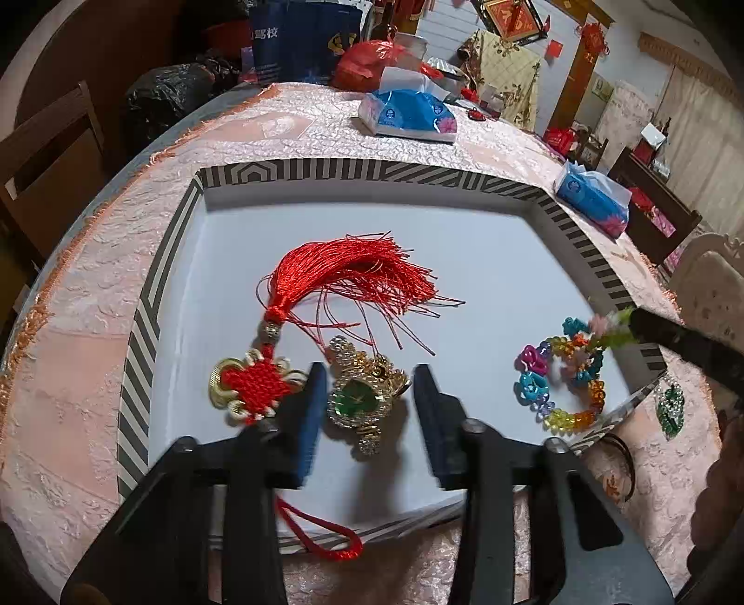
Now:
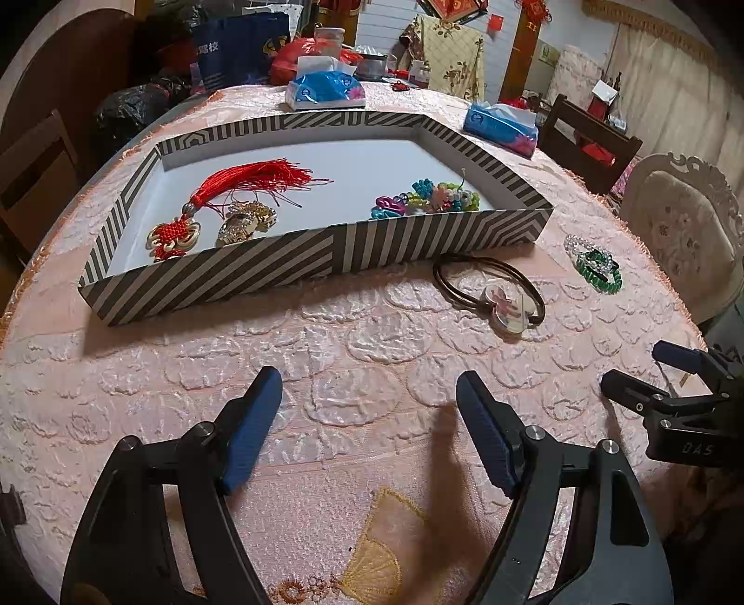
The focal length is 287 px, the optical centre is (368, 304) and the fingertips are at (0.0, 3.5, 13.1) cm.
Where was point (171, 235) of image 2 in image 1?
[261, 399]
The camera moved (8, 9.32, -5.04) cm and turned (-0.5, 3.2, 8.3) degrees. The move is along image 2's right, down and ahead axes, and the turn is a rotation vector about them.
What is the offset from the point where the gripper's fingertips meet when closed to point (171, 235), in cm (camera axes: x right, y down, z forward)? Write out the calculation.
Match in image 1: (261, 399)
Lens distortion: too large to triangulate
Estimated depth ~ 16.1 cm
Right of the camera ~ -13.7 cm
Down from the camera ~ -4.8 cm
From the fingertips = (right, down, depth) - fingertips = (-13.7, -4.8, 16.1) - (0.0, 3.5, 13.1) = (-13.7, -8.3, 3.0) cm
If I closed now, would that point be between the fingertips? no
